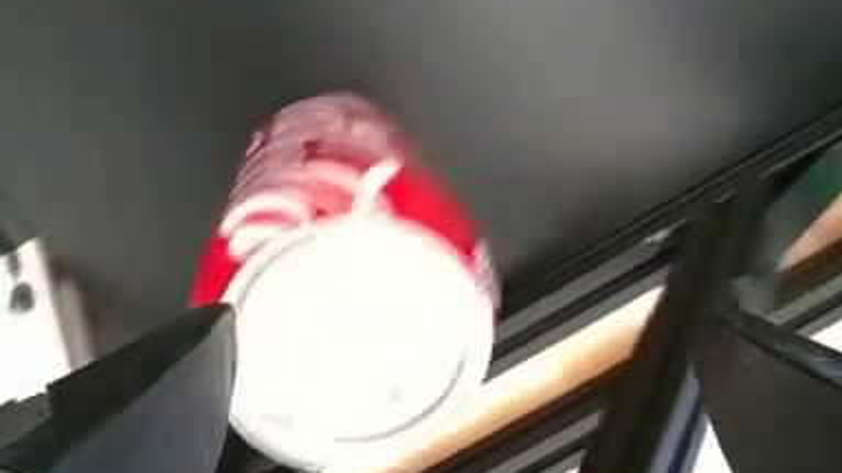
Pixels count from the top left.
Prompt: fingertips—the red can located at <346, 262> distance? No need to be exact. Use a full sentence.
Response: Measured at the fingertips, my distance to the red can located at <346, 262> is 3 centimetres.

